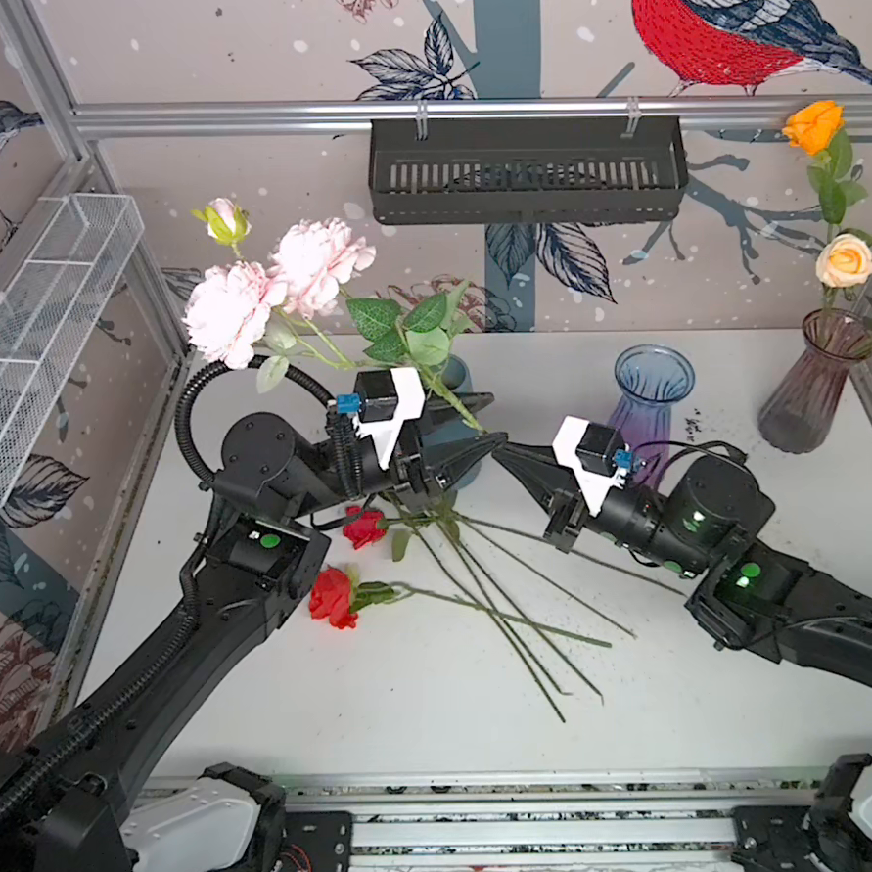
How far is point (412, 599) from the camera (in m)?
0.930
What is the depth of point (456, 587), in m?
0.941
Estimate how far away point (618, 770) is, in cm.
81.4
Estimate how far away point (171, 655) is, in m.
0.484
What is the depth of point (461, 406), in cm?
61.5
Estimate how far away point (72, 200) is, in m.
0.930
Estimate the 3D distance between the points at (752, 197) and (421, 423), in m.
0.734
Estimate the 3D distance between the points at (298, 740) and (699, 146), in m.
0.954
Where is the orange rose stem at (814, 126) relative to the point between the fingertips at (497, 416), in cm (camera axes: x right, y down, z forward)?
41.0, -36.2, 27.9
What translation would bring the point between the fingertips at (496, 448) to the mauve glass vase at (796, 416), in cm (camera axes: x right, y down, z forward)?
45.6, -2.0, 40.8
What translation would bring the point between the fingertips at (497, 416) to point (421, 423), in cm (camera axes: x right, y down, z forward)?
-6.9, 0.7, 2.0
